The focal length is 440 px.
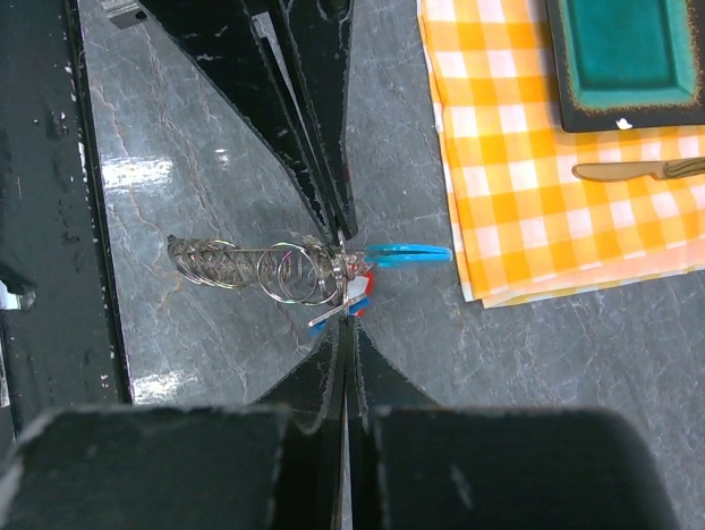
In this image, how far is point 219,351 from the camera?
0.309 m

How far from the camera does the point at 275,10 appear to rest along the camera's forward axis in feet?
0.304

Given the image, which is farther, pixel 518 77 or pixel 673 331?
pixel 673 331

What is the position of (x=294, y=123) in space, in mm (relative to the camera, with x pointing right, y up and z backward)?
(-15, 37, -116)

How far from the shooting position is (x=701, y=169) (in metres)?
0.448

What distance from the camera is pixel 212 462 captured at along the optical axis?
0.032m

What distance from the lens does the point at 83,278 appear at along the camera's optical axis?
286 mm

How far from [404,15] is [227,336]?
292 mm

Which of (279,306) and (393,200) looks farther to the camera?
(393,200)

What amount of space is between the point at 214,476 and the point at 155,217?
0.301 metres

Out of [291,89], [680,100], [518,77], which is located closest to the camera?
[291,89]

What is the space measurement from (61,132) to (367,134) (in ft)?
0.695

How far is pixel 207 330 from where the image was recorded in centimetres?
30.7

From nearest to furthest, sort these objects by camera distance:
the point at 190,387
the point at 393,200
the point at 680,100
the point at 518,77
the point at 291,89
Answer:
the point at 291,89 → the point at 190,387 → the point at 393,200 → the point at 518,77 → the point at 680,100

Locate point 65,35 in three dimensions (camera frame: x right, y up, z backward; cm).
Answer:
(-19.0, 15.1, -29.0)

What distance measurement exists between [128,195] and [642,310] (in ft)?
1.499

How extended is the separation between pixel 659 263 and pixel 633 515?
480 millimetres

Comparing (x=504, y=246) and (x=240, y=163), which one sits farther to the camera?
(x=504, y=246)

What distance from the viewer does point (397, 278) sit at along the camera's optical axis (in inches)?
13.78

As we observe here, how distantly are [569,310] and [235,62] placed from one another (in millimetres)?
382

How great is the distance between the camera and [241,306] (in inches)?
12.35

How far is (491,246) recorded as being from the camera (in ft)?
1.207

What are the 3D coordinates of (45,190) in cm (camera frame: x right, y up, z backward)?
(-19.7, 4.8, -28.2)
